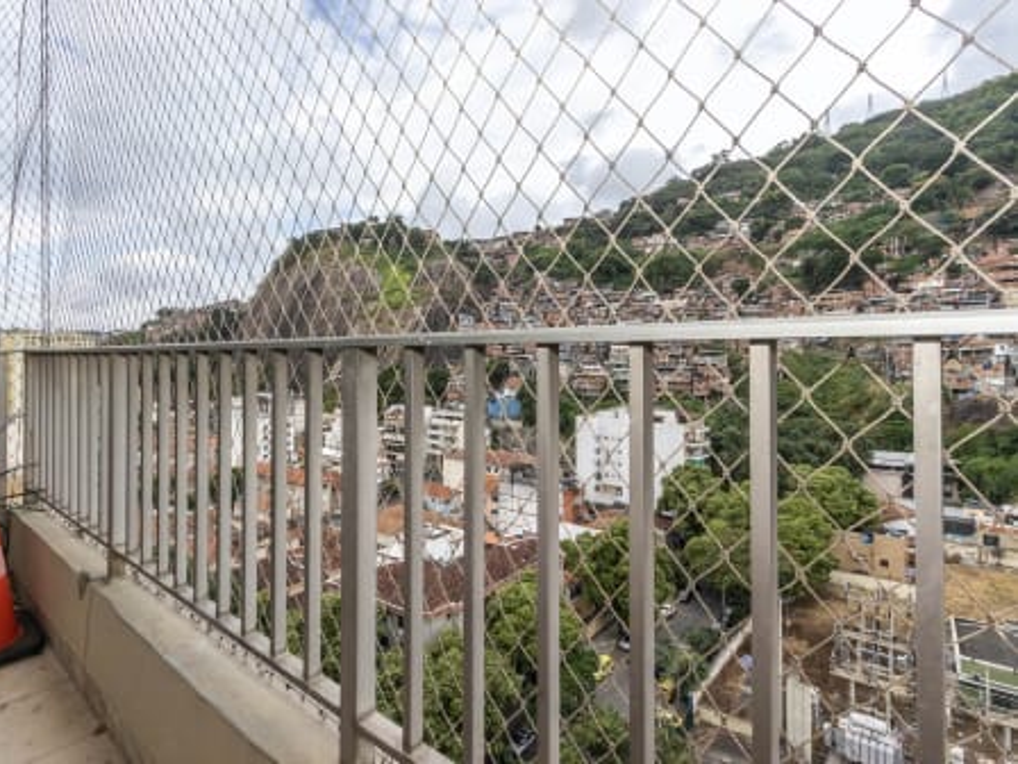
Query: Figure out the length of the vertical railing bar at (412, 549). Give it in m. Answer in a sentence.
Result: The physical length of the vertical railing bar at (412, 549) comes to roughly 0.67 m.
